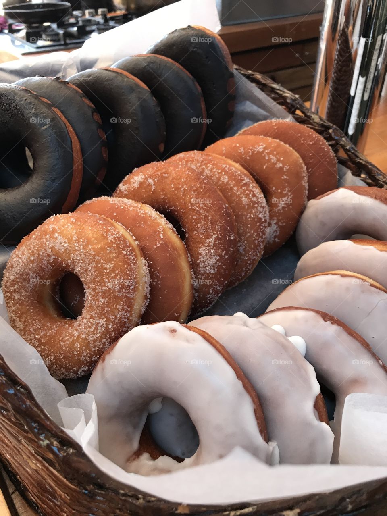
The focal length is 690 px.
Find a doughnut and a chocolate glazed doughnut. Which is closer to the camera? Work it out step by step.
Doughnut: pixel (182, 383), depth ≈ 34.4 cm
Chocolate glazed doughnut: pixel (123, 119), depth ≈ 49.7 cm
Comparison: 34.4 < 49.7
Closer to the camera: doughnut
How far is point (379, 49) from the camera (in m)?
0.502
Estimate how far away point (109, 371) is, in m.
0.362
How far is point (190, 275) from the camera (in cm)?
42.9
